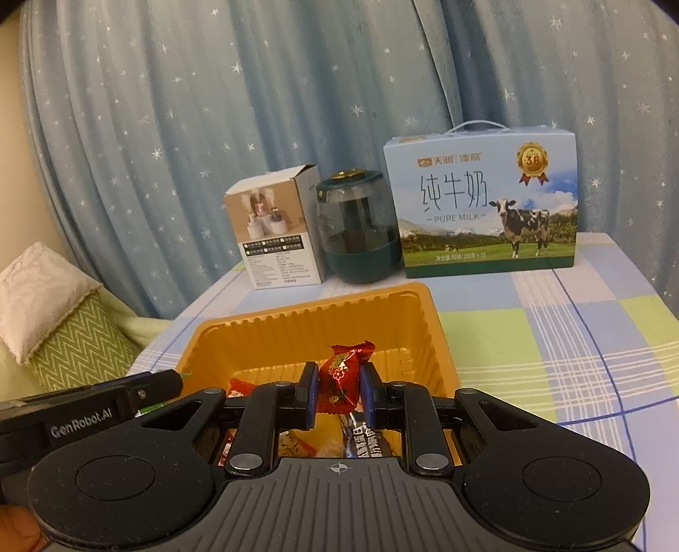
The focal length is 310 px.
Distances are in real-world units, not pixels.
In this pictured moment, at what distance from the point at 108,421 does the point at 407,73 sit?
0.588 meters

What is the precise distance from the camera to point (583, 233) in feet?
1.541

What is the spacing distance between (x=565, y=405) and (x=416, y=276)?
29.6 centimetres

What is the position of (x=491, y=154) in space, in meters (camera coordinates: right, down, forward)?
(0.200, -0.182, 0.354)

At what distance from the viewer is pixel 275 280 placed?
551 mm

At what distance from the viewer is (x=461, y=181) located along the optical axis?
0.385 metres

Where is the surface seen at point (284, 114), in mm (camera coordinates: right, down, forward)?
(-117, -384, 596)

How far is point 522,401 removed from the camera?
0.249 meters

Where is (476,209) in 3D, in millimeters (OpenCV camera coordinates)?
(189, -117, 399)

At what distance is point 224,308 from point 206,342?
0.625 ft

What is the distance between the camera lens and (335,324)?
342 millimetres

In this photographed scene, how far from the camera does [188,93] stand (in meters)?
0.609

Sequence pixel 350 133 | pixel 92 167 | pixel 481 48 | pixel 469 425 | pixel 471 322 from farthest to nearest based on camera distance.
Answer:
pixel 92 167, pixel 350 133, pixel 481 48, pixel 471 322, pixel 469 425

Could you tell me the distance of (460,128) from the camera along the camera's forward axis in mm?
413

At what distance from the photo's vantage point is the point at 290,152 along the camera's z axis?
648 mm

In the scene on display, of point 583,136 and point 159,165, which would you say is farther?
point 159,165

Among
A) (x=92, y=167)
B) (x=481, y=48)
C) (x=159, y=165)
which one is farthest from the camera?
(x=92, y=167)

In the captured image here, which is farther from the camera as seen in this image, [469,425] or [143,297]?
[143,297]

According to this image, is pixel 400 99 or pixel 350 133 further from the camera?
pixel 350 133

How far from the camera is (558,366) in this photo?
264 millimetres

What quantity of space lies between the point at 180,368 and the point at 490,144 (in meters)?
0.460

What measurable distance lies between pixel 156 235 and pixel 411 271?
2.915ft

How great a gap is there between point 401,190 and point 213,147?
52.9 centimetres
